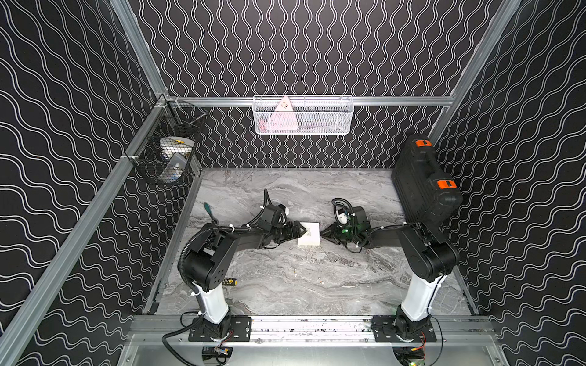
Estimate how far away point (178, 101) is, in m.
0.926
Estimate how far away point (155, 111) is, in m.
0.877
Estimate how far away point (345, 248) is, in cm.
95.0
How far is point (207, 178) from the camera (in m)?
1.190
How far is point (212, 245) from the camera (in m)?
0.553
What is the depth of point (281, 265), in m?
0.901
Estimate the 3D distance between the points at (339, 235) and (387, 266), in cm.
23.0
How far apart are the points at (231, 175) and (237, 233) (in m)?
0.674
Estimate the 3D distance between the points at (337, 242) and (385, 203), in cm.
37.1
